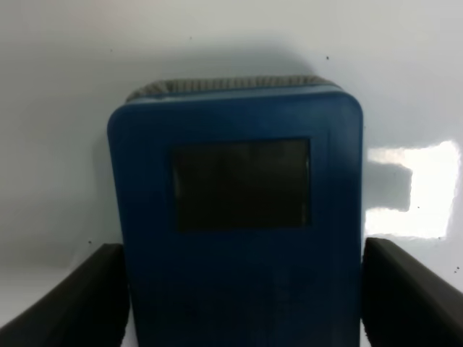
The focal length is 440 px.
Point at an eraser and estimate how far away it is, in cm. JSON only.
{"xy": [243, 181], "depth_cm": 9.1}
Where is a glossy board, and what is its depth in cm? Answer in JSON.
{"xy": [73, 72], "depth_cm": 11.3}
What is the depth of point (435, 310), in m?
0.078
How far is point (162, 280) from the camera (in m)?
0.097
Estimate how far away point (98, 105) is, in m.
0.115
